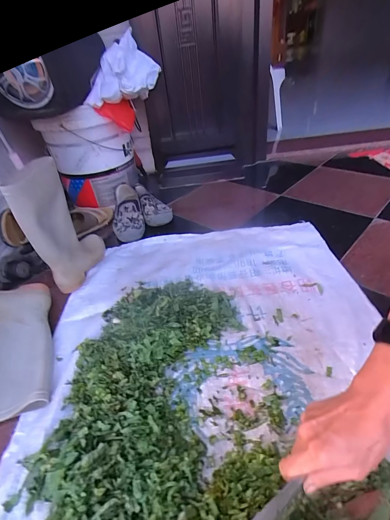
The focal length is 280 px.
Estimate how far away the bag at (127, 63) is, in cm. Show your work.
Opposite edges: (130, 28), (99, 107)
True size parallel to the image plane ≈ 25.5 cm
Size in pixels = √((130 - 99)² + (107 - 28)²) = 85 px
Depth = focal length · true size / size in pixels = 280 · 25.5 / 85 = 84.0 cm
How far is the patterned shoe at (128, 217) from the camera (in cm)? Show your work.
Opposite edges: (126, 184), (126, 243)
True size parallel to the image plane ≈ 19.5 cm
Size in pixels = 243 - 184 = 59 px
Depth = focal length · true size / size in pixels = 280 · 19.5 / 59 = 92.5 cm
